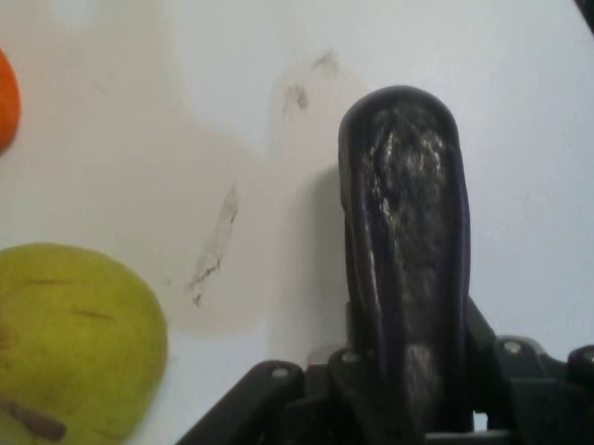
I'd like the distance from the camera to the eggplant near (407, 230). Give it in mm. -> 165
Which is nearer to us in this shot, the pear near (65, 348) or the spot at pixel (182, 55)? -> pear near (65, 348)
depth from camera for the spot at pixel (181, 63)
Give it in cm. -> 26.1
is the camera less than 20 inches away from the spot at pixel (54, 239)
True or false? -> true
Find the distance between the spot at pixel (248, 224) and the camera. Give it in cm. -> 25.4
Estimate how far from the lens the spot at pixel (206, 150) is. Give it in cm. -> 25.7
